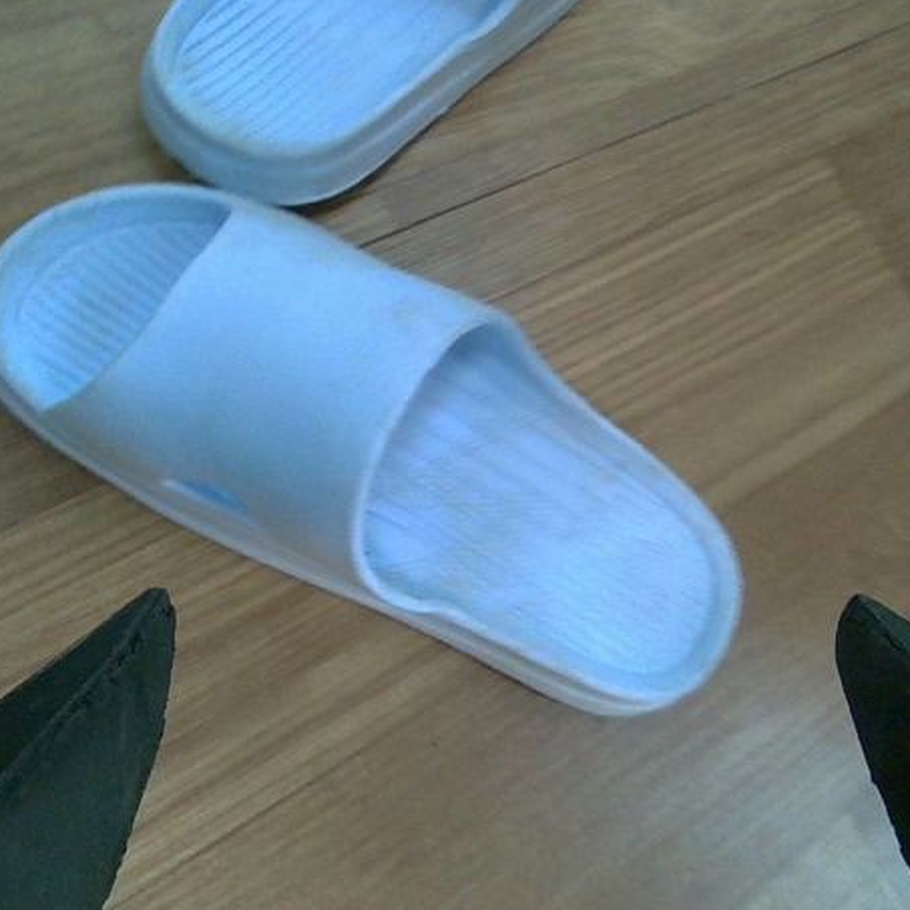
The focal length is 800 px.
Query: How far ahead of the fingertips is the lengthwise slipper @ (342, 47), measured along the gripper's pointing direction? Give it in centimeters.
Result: 21.3 centimetres.
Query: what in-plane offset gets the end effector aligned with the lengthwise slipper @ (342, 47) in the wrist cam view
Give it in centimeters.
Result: Left by 4.1 centimetres and up by 5.0 centimetres.
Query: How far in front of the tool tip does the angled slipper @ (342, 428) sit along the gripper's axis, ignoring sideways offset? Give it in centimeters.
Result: 8.2 centimetres.
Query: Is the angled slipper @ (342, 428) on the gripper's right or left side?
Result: Left.
